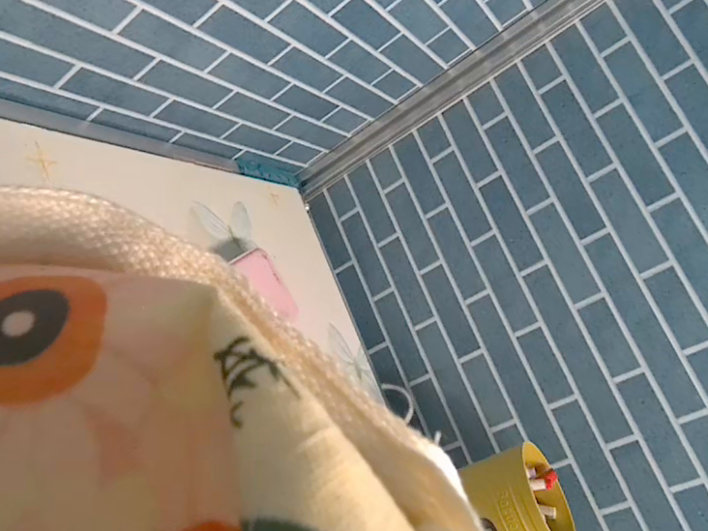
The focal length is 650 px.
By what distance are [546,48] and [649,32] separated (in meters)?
0.117

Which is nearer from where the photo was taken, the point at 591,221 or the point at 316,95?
the point at 316,95

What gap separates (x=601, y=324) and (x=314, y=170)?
1.433 feet

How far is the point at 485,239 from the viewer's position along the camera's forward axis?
898 millimetres

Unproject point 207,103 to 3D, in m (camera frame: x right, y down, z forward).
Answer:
(-0.164, -0.165, 0.688)

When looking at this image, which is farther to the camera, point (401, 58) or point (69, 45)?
point (401, 58)

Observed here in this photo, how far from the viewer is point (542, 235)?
871 millimetres

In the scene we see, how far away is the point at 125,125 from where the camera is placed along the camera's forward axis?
0.652m

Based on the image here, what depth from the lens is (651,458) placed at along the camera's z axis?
2.714ft

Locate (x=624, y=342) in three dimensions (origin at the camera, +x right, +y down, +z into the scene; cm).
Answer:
(32.0, 8.5, 83.6)

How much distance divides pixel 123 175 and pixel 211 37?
149 millimetres

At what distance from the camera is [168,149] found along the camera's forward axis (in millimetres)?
717

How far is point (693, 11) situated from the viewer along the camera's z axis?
796mm

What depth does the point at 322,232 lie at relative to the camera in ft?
3.263

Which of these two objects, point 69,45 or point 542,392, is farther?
point 542,392

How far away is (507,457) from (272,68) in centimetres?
48.8

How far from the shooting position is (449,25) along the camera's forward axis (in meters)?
0.773

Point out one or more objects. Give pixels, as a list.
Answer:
- strap (79, 216)
